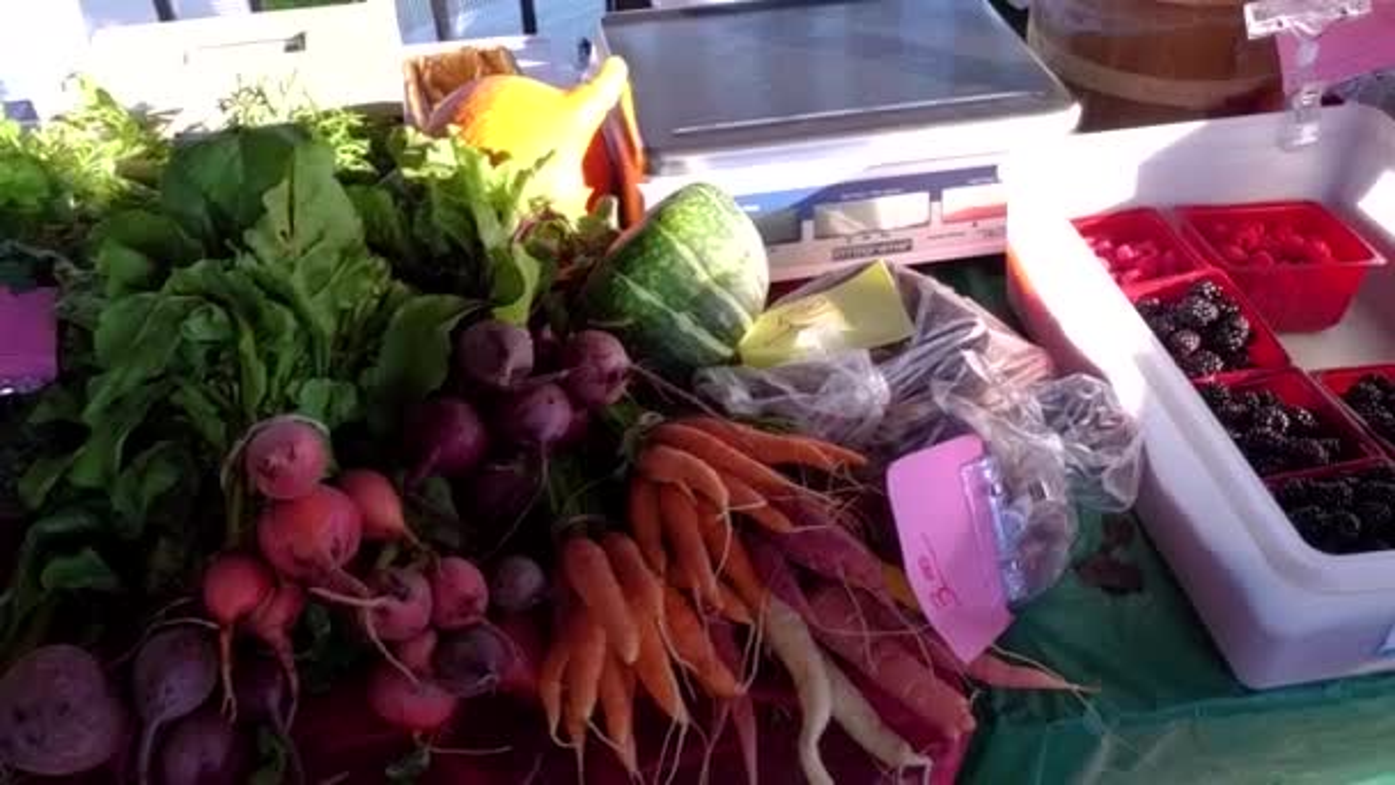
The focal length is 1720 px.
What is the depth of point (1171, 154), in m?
1.323
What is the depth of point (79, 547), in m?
0.999
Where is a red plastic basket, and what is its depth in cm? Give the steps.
Position in the image: (1283, 278)
Opposite edges: (1178, 212), (1357, 290)
Size in pixels = sqrt((1357 - 1178)^2 + (290 - 212)^2) = 195 px
Actual size: about 14.7 cm
Depth = focal length * actual size / size in pixels = 1720 * 14.7 / 195 = 129.7 cm
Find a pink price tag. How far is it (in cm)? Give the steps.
Position in the image: (948, 545)
Opposite edges: (925, 451), (976, 657)
Size in pixels = sqrt((976 - 925)^2 + (657 - 451)^2) = 212 px
Actual size: about 12.7 cm
Depth = focal length * actual size / size in pixels = 1720 * 12.7 / 212 = 103.0 cm
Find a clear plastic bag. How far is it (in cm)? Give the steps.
Position in the image: (957, 402)
Opposite edges: (705, 370), (1136, 490)
Size in pixels = sqrt((1136 - 705)^2 + (490 - 370)^2) = 447 px
Actual size: about 28.9 cm
Depth = focal length * actual size / size in pixels = 1720 * 28.9 / 447 = 111.2 cm
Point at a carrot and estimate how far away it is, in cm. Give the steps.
Position in the image: (781, 446)
Opposite edges: (682, 421), (866, 464)
Size in pixels = sqrt((866 - 682)^2 + (464 - 421)^2) = 189 px
Actual size: about 11.6 cm
Depth = focal length * actual size / size in pixels = 1720 * 11.6 / 189 = 105.6 cm
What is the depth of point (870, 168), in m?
1.226
